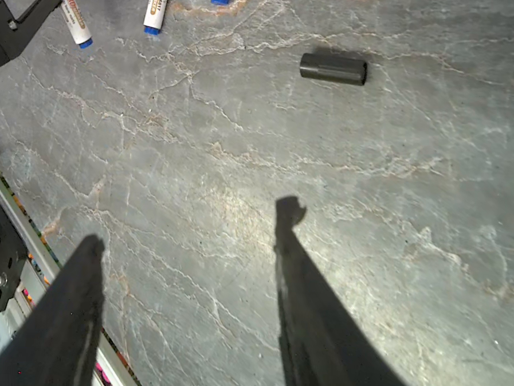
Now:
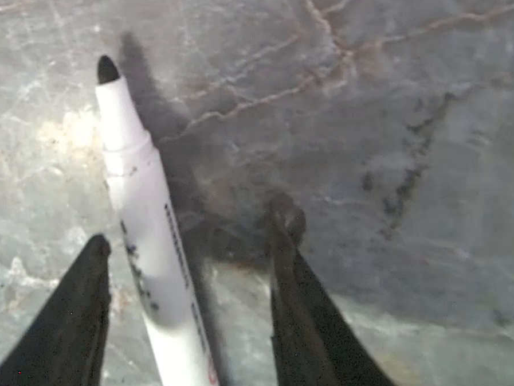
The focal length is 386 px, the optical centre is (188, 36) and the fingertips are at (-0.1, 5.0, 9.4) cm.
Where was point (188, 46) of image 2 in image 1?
out of view
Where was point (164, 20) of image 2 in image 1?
out of view
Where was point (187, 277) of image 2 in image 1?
out of view
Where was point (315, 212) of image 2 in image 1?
out of view
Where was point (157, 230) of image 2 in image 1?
out of view
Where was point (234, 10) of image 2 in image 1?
out of view
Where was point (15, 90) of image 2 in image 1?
[480, 128]
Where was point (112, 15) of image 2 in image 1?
out of view
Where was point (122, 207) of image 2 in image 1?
out of view
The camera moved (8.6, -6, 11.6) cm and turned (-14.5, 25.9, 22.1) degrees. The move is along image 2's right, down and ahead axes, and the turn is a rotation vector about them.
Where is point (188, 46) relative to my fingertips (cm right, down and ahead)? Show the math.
Same point in image 1: out of view, so can't triangulate
Depth by eye ≈ 8.9 cm
Right of the camera = (x − centre x) × depth / focal length = (188 − 188) × 8.9 / 386 = 0.0 cm
Down from the camera = (y − centre y) × depth / focal length = (46 − 36) × 8.9 / 386 = 0.2 cm
From the fingertips = (right, down, depth) − fingertips = (0.0, 0.2, 8.9) − (-0.1, 5.0, 9.4) = (0.1, -4.8, -0.5) cm
Between the fingers? no
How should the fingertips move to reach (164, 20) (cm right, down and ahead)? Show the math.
Same point in image 1: out of view, so can't triangulate
Depth by eye ≈ 8.8 cm
Right of the camera = (x − centre x) × depth / focal length = (164 − 188) × 8.8 / 386 = -0.5 cm
Down from the camera = (y − centre y) × depth / focal length = (20 − 36) × 8.8 / 386 = -0.4 cm
From the fingertips = (right, down, depth) − fingertips = (-0.5, -0.4, 8.8) − (-0.1, 5.0, 9.4) = (-0.4, -5.4, -0.6) cm
Between the fingers? no
